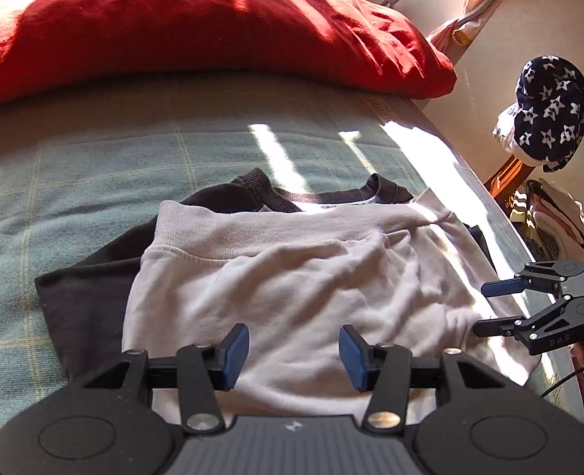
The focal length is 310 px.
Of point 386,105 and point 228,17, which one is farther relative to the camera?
point 386,105

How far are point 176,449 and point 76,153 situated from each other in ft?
0.910

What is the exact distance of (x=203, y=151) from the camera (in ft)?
0.880

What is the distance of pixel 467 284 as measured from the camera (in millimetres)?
251

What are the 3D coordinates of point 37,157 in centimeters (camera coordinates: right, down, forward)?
(-23.7, -8.0, 20.8)

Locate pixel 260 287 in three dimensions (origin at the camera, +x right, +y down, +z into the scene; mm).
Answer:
(-17, 27, 165)

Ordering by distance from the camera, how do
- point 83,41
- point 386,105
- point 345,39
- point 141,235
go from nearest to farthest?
point 141,235
point 83,41
point 345,39
point 386,105

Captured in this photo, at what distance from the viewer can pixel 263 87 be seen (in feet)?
1.227

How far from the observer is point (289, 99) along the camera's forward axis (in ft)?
1.226

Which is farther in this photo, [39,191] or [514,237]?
[514,237]

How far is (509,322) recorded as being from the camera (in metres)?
0.212

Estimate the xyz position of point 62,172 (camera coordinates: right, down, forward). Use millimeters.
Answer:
(-198, -60, 208)

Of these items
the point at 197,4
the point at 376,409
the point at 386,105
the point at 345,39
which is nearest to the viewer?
the point at 376,409

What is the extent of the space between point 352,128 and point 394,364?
1.161ft

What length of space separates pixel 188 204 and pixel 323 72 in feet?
1.196

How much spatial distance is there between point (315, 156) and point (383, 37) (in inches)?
15.25

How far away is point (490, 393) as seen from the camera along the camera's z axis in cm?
5.8

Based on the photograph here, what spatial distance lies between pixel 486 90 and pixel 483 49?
0.254 m

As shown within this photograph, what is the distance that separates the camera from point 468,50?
1.273 metres

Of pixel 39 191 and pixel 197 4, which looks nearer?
pixel 39 191

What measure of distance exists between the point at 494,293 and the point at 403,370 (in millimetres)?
244

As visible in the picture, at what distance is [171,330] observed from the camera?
142 mm

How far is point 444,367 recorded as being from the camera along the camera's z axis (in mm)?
75
